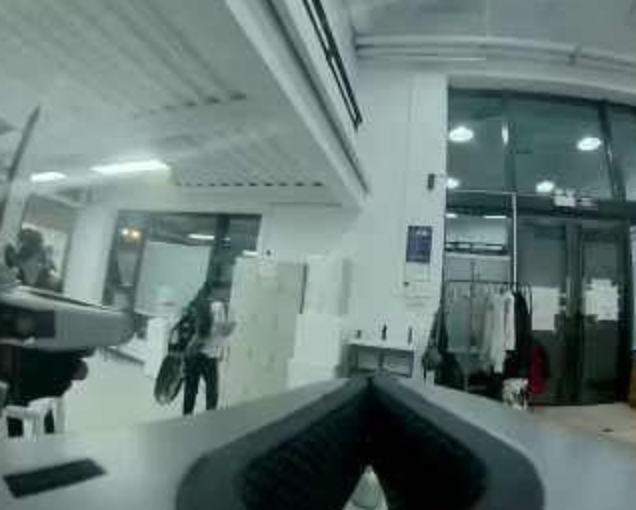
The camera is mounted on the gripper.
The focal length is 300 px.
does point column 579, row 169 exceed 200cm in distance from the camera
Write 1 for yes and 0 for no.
1
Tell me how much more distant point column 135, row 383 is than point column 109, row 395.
Roughly 57cm.
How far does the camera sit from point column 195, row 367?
Roughly 300cm.
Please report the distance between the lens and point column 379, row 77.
Roughly 394cm.
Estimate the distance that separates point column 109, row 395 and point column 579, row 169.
Roughly 675cm.
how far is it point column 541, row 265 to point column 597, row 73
Roughly 315cm.
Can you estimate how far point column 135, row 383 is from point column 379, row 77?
Roughly 545cm.
